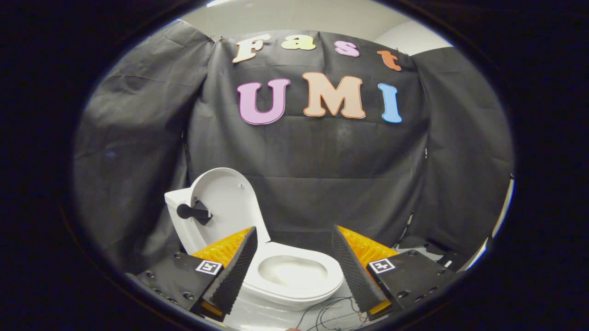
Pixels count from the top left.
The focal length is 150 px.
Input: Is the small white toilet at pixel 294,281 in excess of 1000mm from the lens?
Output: no
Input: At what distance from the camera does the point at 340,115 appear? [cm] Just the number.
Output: 77.7
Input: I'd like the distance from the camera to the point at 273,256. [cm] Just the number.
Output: 53.9
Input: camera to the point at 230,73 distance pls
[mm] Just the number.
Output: 729
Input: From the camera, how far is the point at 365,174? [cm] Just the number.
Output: 86.4
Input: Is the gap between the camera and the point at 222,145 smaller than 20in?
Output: no
